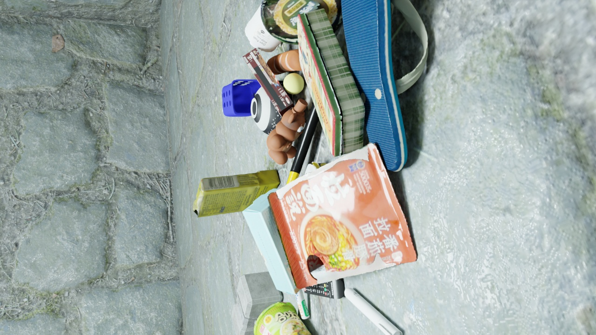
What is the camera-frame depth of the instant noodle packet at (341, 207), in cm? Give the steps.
Edge pixels: (343, 154), (380, 269)
Physical size across the view ≈ 17.7 cm
Size in the image = √((380 - 343)² + (269 - 154)²) = 121 px
Focal length ≈ 430 px
Distance from the camera = focal length · physical size / size in the image = 430 · 17.7 / 121 = 62.9 cm
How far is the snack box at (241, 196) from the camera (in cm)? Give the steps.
Edge pixels: (195, 196), (278, 186)
Physical size across the view ≈ 18.8 cm
Size in the image = √((278 - 195)² + (196 - 186)²) = 84 px
Distance from the camera = focal length · physical size / size in the image = 430 · 18.8 / 84 = 96.2 cm
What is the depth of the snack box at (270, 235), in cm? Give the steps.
Edge pixels: (270, 190), (292, 294)
Physical size across the view ≈ 18.6 cm
Size in the image = √((292 - 270)² + (294 - 190)²) = 106 px
Distance from the camera = focal length · physical size / size in the image = 430 · 18.6 / 106 = 75.5 cm
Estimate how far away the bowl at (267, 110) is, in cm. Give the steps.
Edge pixels: (253, 97), (274, 128)
Physical size across the view ≈ 8.1 cm
Size in the image = √((274 - 253)² + (128 - 97)²) = 37 px
Distance from the camera = focal length · physical size / size in the image = 430 · 8.1 / 37 = 94.1 cm
